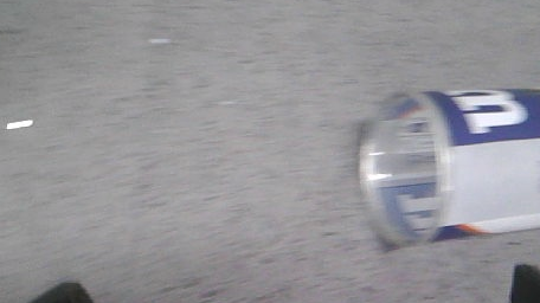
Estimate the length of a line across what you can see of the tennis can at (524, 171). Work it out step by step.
True span ≈ 6.7 cm
Edges: (515, 88), (531, 227)
Apparent span = √((531 - 515)² + (227 - 88)²) = 140 px
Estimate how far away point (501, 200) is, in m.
0.265
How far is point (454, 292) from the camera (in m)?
0.299
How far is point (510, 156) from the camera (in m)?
0.259
